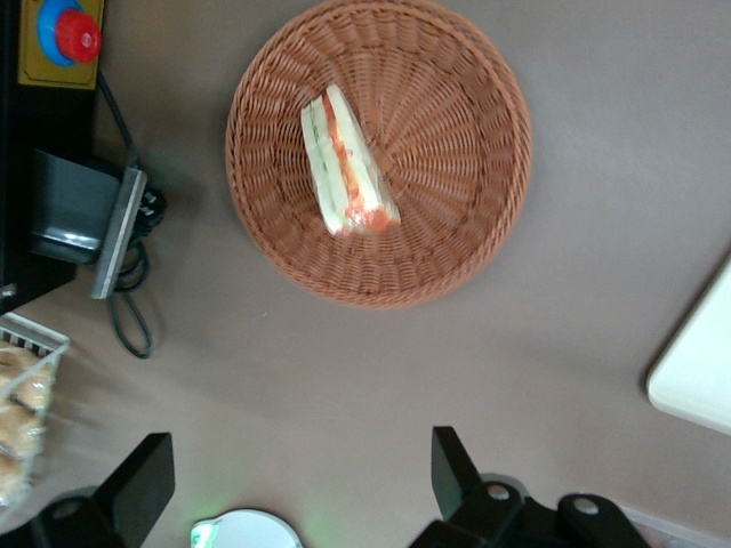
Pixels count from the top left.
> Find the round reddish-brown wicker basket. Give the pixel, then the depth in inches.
<457, 137>, 17.5 in
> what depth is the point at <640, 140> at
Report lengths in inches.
17.5 in.
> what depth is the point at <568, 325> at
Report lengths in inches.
20.6 in.
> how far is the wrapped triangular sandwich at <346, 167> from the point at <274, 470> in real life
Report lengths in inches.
18.6 in.
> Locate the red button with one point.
<69, 30>
